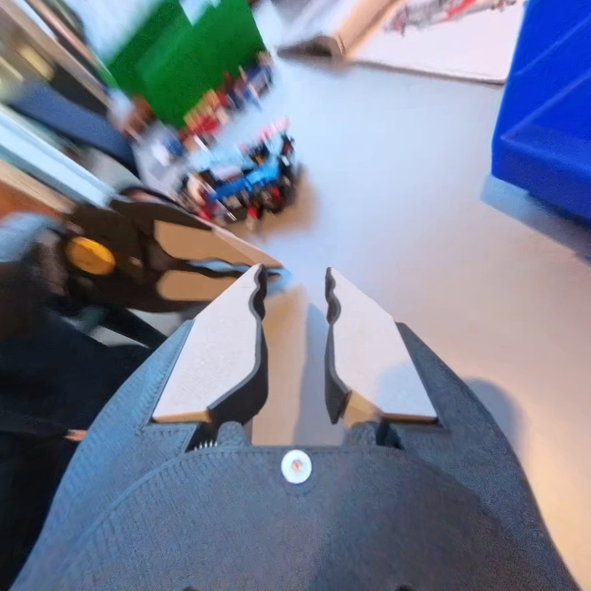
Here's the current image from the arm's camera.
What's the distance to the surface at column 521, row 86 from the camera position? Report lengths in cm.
11.7 cm.

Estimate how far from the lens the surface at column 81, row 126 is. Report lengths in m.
1.035 m.

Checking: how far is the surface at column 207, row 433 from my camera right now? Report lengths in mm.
63 mm.

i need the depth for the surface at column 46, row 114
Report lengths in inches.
37.0 in.

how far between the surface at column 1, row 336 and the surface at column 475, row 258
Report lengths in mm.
257 mm.

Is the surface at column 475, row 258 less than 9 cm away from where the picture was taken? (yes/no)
No.

